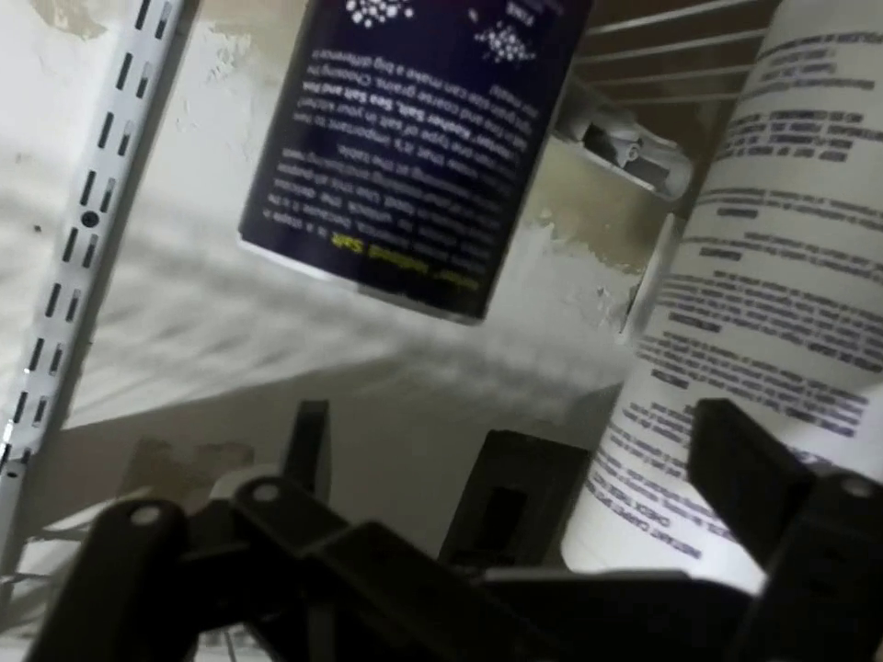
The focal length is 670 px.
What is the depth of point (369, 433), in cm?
48.8
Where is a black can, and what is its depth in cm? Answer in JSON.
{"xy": [425, 79], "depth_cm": 17.4}
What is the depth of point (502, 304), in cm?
50.2
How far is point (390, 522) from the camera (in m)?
0.517
